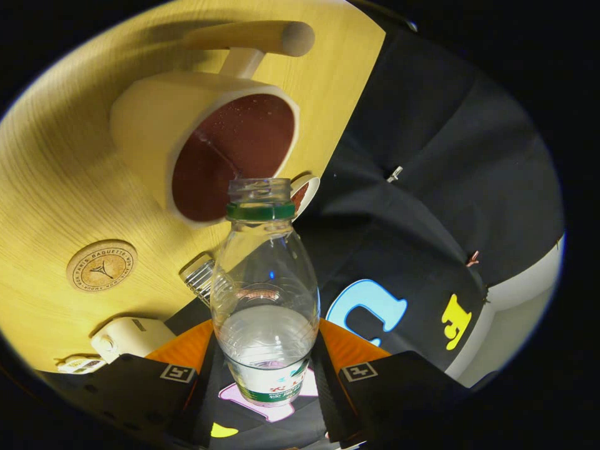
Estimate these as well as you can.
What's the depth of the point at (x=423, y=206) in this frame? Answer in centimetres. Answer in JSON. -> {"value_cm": 95.5}
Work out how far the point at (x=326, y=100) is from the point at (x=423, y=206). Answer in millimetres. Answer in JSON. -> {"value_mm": 885}
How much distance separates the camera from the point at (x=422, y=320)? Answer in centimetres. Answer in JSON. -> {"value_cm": 71.1}
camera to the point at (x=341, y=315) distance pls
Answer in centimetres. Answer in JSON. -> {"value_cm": 63.8}
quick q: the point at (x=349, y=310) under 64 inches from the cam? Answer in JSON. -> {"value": true}
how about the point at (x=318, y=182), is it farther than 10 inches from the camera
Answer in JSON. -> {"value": true}
